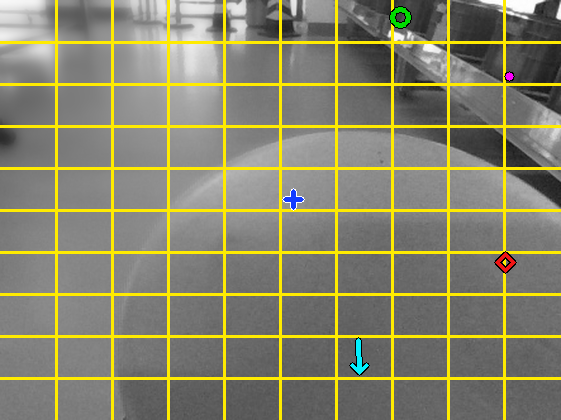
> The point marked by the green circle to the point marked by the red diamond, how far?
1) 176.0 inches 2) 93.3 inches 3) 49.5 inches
2)
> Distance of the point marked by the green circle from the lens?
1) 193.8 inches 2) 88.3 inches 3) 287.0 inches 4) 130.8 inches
2)
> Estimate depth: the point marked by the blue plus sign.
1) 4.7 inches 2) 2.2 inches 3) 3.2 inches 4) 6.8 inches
3)
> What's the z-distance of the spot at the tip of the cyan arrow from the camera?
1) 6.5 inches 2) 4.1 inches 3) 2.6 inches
3)
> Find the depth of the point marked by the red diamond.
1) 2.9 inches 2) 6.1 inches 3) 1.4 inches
1)
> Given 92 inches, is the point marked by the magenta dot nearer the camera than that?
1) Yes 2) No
1)
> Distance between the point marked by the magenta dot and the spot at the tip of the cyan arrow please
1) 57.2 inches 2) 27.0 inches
1)
